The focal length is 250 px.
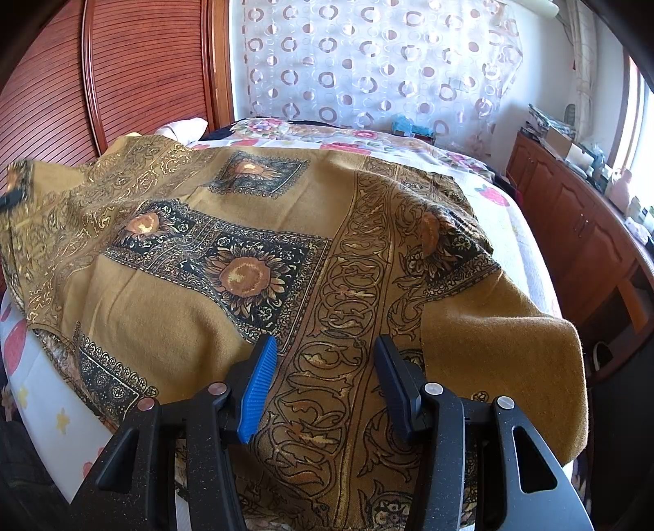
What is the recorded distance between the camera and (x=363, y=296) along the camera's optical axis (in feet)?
0.499

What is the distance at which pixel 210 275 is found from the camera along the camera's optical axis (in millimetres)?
156

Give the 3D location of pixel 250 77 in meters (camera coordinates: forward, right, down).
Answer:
(1.621, -0.630, -1.756)

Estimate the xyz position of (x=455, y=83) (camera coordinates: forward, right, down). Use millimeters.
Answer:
(1286, 984, -1468)

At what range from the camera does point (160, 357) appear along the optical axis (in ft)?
0.362

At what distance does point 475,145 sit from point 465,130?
0.504ft

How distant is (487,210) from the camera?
0.293m

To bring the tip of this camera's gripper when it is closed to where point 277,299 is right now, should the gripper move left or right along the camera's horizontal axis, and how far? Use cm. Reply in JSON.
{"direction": "left", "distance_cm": 2.9}

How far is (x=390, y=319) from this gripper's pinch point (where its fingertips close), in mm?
40

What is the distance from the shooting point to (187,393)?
106mm

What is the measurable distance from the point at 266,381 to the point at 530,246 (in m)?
0.347

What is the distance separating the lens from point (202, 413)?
6.4cm

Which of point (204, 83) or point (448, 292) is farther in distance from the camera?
point (204, 83)

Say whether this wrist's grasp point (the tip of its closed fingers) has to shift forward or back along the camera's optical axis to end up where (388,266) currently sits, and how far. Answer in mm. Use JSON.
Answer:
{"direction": "forward", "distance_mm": 38}

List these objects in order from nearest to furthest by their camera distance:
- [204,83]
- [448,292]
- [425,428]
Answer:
1. [425,428]
2. [448,292]
3. [204,83]

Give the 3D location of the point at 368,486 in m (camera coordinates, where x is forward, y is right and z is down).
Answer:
(0.077, 0.018, 0.083)

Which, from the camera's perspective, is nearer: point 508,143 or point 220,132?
point 220,132

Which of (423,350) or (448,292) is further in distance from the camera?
(448,292)

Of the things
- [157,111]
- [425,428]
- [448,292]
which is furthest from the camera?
[157,111]

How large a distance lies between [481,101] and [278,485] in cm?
224.4

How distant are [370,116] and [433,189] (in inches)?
74.90

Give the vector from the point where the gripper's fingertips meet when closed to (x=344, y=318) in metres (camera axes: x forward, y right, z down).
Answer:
(0.013, 0.010, -0.015)

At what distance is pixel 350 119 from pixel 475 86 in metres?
1.071

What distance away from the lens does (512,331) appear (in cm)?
10.0

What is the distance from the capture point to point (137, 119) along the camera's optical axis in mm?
661

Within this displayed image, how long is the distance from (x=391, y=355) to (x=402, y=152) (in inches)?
48.61

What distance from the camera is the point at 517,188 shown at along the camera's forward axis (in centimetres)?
143.4
